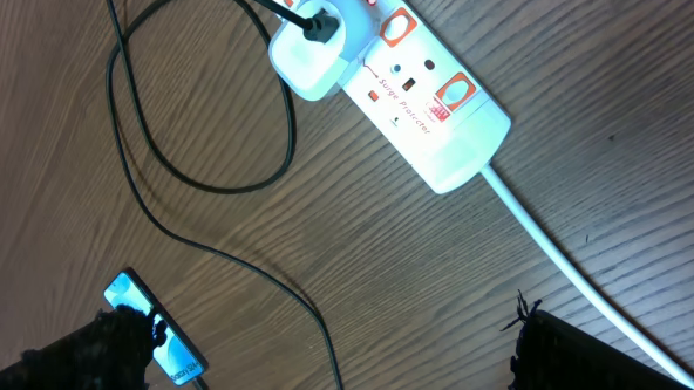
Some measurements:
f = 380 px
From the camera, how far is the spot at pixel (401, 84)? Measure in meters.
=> Estimated at 0.244 meters.
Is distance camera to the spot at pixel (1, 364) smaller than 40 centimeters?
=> no
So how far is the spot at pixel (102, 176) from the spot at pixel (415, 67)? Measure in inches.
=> 14.8 inches or so.
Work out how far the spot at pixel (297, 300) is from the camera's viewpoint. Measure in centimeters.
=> Depth: 36.8 centimeters.
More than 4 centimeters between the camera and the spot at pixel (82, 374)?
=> yes
